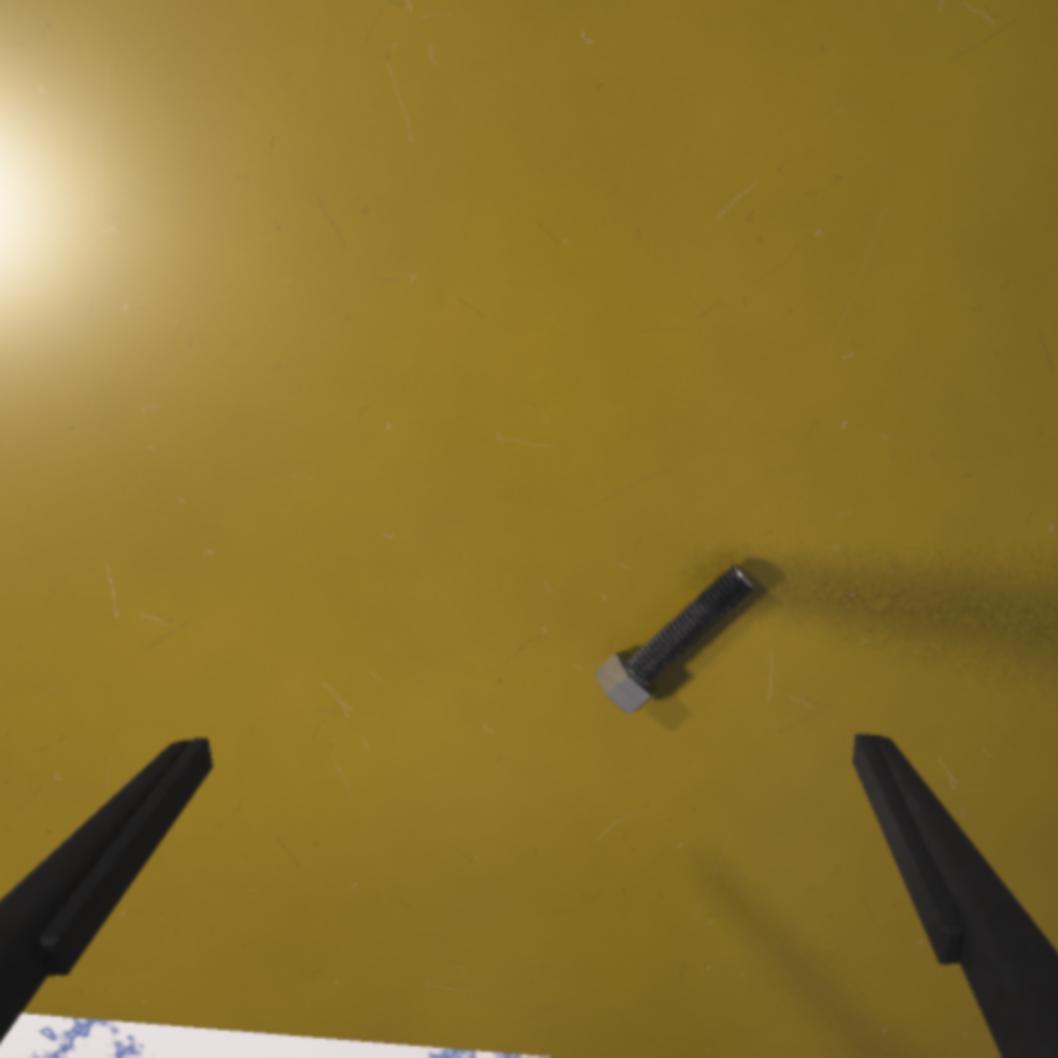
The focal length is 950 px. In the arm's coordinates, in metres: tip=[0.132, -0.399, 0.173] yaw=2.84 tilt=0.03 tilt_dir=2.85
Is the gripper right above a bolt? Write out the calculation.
Bolt: pixel (669, 641)
Where the gripper would land: (551, 527)
Offset right in the picture: about 0.025 m
Offset up in the picture: about -0.024 m
Picture right, in the arm's axes = (cos(yaw), sin(yaw)) = (cos(2.84), sin(2.84)) = (-0.955, 0.297)
Picture up, in the arm's axes = (-sin(yaw), cos(yaw)) = (-0.297, -0.955)
Move = offset right * picture right + offset up * picture up = 0.025 * (-0.955, 0.297) + (-0.024) * (-0.297, -0.955) = (-0.017, 0.030) m
Target = tip + move = (0.132, -0.399) + (-0.017, 0.030) = (0.115, -0.369) m
Length of the move = sqrt((-0.017)^2 + 0.030^2) = 0.034 m
Lined up (within 0.02 m)? 0.034 >= 0.02, so no
